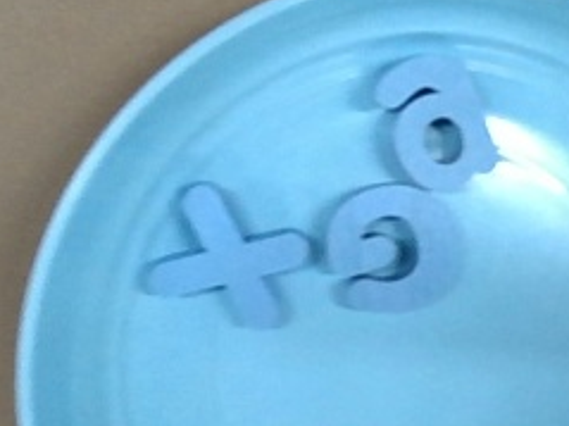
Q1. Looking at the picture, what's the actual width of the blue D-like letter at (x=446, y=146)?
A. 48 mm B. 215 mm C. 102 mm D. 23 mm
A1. D.

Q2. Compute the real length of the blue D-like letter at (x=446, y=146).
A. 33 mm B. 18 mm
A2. A.

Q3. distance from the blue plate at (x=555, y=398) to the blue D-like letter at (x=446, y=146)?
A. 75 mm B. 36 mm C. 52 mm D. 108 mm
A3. A.

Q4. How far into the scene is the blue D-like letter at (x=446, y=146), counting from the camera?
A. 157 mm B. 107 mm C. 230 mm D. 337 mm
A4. C.

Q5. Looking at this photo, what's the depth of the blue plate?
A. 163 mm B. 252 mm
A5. B.

